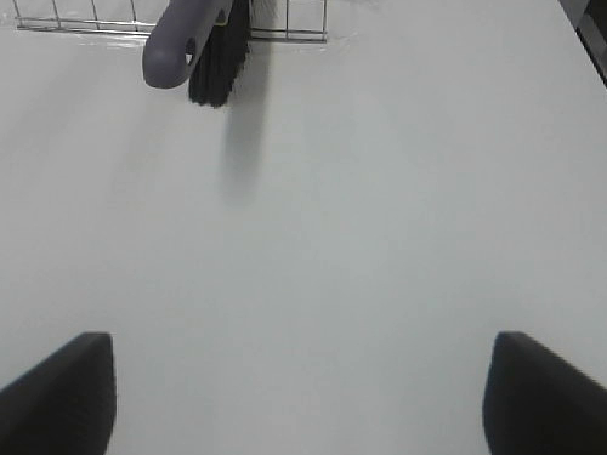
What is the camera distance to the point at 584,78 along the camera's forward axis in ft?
1.877

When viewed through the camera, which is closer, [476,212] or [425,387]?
[425,387]

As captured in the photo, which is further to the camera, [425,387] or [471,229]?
[471,229]

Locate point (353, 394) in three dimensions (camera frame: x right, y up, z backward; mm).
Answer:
(30, -100, -363)

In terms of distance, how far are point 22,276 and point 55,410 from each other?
347 mm

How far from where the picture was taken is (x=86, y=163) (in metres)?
0.474

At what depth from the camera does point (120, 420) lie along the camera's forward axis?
0.348m

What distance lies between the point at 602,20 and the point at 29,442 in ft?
7.706

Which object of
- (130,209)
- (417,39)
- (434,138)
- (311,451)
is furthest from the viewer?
(417,39)

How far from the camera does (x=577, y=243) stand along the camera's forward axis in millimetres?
446

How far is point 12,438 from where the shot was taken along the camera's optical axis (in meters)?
0.080

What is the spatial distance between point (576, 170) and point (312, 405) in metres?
0.296

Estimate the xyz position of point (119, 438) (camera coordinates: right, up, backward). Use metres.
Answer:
(-0.102, -0.117, -0.342)

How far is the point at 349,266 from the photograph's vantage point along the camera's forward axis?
42.3 centimetres

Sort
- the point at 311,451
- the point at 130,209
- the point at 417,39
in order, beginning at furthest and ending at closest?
the point at 417,39
the point at 130,209
the point at 311,451

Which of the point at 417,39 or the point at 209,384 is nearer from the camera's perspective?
the point at 209,384

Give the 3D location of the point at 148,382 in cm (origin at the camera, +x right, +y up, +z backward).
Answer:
(-9.2, -9.2, -36.3)

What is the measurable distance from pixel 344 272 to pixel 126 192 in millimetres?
175

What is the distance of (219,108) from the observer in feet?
1.715

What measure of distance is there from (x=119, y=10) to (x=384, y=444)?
0.490 m

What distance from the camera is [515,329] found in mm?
397

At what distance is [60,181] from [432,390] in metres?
0.308

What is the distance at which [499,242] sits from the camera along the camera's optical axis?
44.3 centimetres
